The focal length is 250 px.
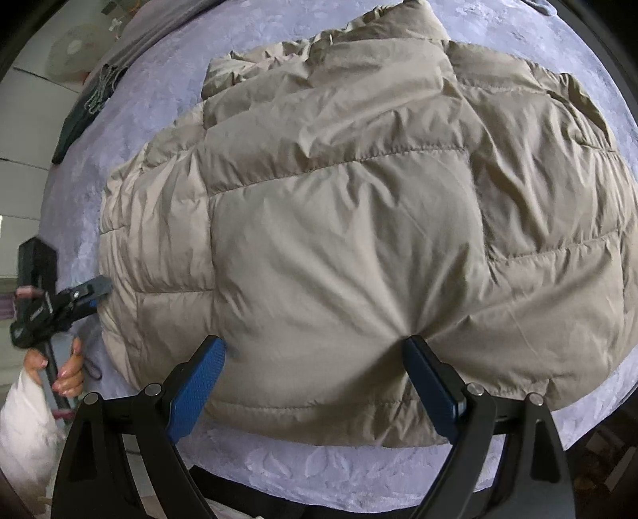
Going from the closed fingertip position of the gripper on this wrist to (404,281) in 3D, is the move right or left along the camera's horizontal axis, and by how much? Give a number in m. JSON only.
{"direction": "right", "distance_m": 0.038}

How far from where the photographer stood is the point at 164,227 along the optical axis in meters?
0.14

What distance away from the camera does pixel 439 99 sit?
92 millimetres

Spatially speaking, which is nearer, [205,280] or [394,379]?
[394,379]

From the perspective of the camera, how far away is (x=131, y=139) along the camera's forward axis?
311 millimetres

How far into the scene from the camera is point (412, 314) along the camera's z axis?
100 millimetres

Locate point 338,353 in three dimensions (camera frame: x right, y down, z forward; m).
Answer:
(0.012, 0.037, 0.108)

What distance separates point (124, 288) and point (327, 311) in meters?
0.18

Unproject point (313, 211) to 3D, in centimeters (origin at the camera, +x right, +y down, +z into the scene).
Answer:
(0.0, -2.6, 10.5)

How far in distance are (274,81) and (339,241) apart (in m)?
0.11

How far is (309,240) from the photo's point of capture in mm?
106

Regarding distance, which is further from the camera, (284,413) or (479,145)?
(284,413)

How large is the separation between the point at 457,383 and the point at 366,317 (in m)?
0.05

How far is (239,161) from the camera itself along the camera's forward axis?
11.9 centimetres

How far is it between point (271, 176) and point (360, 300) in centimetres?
7.3

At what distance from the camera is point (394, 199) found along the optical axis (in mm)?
97

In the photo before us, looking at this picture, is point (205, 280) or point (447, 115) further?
point (205, 280)

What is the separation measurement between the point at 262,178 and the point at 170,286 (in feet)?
0.31

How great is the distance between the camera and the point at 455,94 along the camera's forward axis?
0.09 m

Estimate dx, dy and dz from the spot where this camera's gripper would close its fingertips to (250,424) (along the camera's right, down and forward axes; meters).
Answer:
(-0.040, 0.061, 0.002)

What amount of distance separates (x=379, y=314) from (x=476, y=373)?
57 mm

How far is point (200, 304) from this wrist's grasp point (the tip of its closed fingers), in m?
0.07

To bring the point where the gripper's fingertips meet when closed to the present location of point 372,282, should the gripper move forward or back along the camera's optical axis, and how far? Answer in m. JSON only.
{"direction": "back", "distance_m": 0.028}

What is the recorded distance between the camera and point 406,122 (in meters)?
0.10

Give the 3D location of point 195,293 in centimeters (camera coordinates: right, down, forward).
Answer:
(-7.1, 1.3, 13.8)
